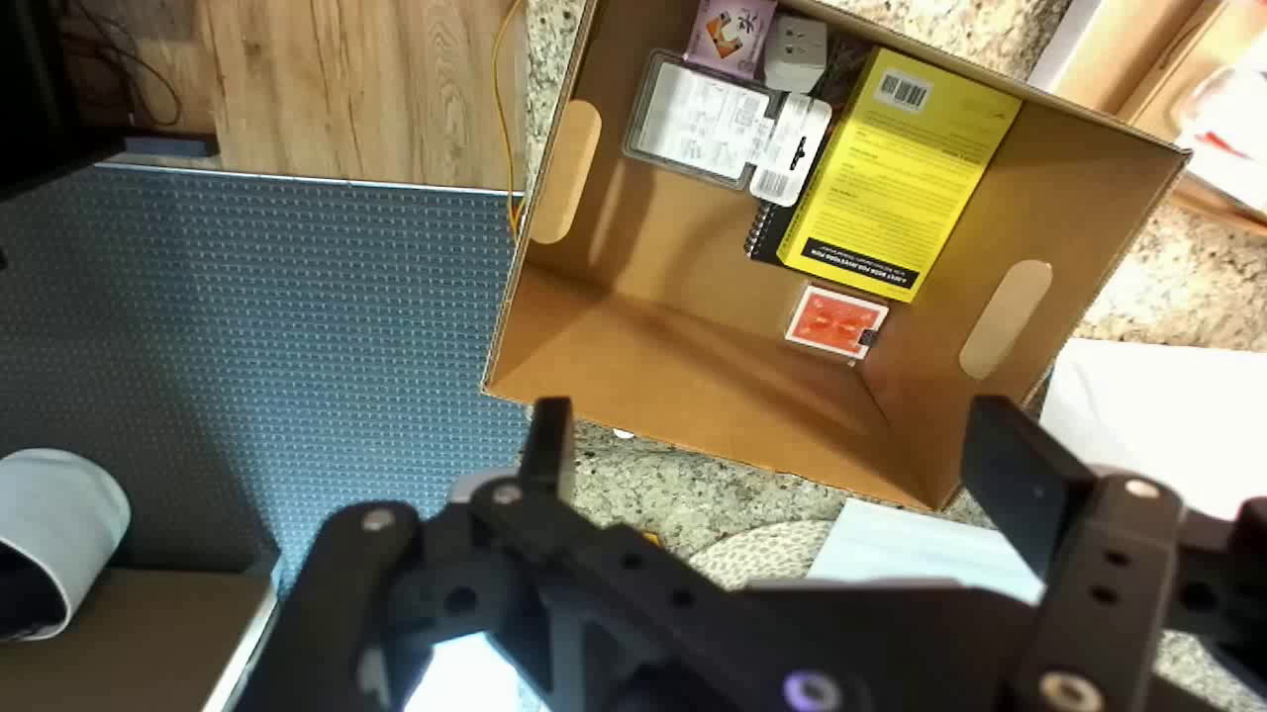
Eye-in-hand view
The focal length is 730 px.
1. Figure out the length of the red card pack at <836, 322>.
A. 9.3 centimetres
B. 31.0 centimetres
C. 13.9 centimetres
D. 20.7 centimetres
A.
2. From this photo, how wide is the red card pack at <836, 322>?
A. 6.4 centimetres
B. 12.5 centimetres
A.
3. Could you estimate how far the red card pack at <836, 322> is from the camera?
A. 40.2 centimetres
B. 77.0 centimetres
B.
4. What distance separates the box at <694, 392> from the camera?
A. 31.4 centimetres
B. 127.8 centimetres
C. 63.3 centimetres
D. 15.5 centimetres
C.
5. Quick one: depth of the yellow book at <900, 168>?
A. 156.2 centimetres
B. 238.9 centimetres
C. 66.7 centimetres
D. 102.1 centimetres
C.
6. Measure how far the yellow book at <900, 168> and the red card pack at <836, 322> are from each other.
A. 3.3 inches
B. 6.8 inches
B.
